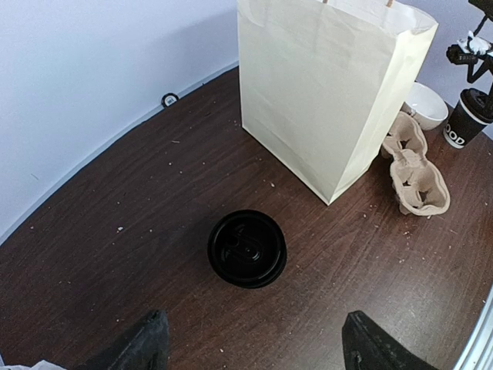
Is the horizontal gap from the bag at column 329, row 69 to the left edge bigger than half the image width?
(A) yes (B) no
(A)

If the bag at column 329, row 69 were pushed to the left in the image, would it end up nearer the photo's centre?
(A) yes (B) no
(A)

